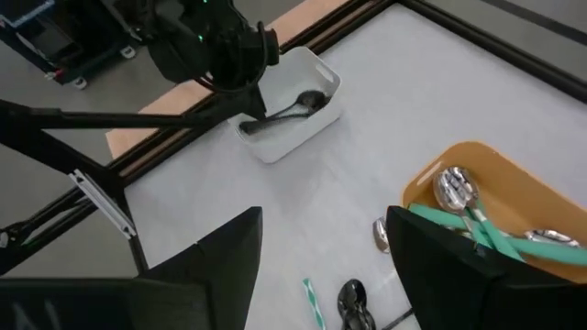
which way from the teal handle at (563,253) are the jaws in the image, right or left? left
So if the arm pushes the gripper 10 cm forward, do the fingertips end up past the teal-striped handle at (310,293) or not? No.
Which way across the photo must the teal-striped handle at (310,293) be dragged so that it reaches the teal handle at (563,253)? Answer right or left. right
